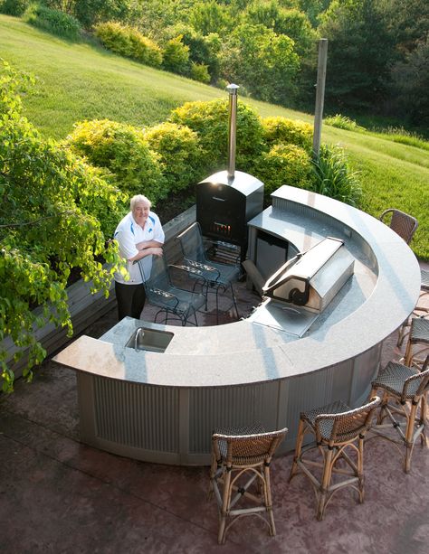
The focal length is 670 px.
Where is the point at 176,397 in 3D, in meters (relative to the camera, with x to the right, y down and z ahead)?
(-0.34, 1.07, 5.91)

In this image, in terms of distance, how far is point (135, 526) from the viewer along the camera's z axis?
5.61 meters

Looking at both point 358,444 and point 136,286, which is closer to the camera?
point 358,444

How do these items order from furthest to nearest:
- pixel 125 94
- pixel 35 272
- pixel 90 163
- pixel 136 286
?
pixel 125 94 > pixel 90 163 > pixel 136 286 > pixel 35 272

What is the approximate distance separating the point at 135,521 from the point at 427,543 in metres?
2.44

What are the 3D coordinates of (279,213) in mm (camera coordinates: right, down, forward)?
(905, -886, 9336)

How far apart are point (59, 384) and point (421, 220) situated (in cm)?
768

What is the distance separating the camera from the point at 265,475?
213 inches

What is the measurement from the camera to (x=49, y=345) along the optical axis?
7898 millimetres

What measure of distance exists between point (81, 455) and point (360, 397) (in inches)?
116

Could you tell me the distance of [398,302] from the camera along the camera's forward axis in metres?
6.92

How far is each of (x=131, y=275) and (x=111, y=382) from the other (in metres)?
1.96

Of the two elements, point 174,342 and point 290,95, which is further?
point 290,95

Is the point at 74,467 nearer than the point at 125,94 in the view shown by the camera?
Yes

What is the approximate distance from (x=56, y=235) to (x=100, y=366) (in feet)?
4.64

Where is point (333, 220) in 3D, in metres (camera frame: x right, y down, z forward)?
(1.58, -0.76, 8.84)

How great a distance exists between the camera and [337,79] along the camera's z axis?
36.8 metres

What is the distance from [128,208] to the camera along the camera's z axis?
952 centimetres

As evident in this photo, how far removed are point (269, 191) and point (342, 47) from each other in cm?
2869

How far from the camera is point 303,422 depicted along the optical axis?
19.1 ft

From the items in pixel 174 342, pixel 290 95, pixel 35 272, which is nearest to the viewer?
pixel 35 272

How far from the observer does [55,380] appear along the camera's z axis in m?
7.40

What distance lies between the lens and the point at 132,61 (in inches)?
882
